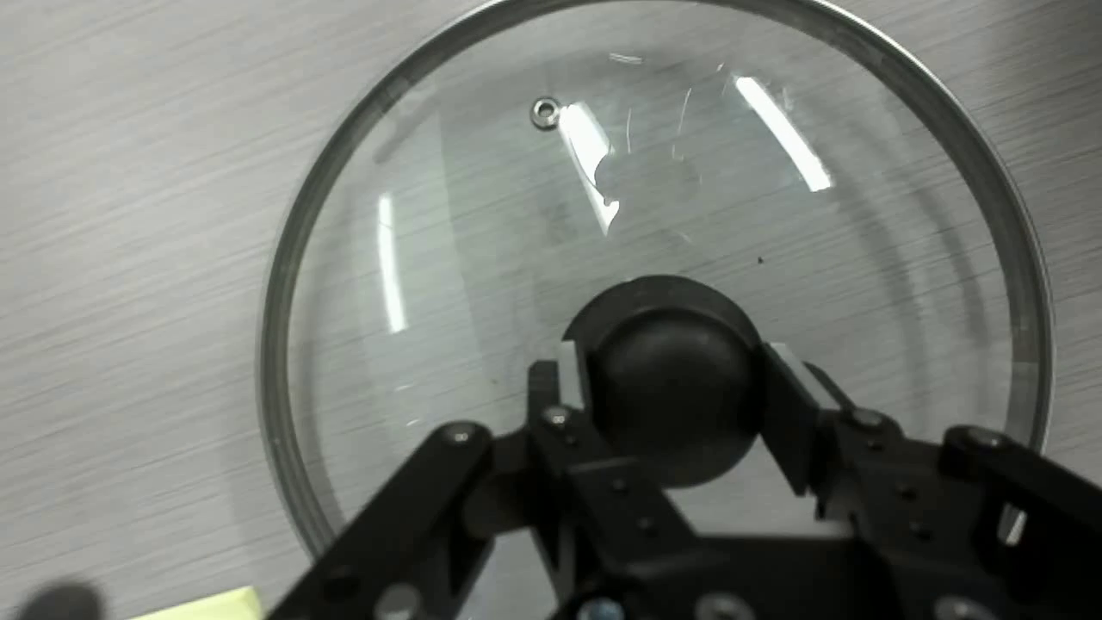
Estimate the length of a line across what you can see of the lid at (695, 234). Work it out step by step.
Actual size ~ 24.2 cm
Endpoints: (267, 298), (1013, 188)
Size in pixels = sqrt((1013 - 267)**2 + (298 - 188)**2) = 754 px
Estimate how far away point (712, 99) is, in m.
0.23
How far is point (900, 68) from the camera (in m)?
0.20
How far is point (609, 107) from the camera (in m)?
0.23
